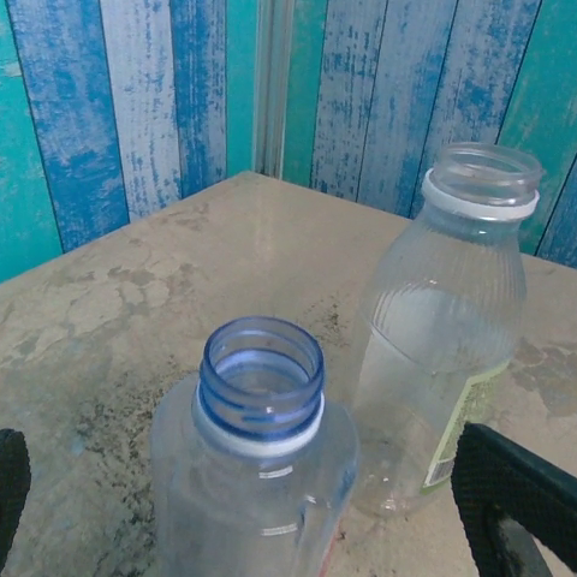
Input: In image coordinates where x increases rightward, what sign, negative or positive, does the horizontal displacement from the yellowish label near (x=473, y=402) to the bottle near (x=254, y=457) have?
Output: negative
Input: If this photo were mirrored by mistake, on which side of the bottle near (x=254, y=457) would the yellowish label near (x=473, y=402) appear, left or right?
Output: left
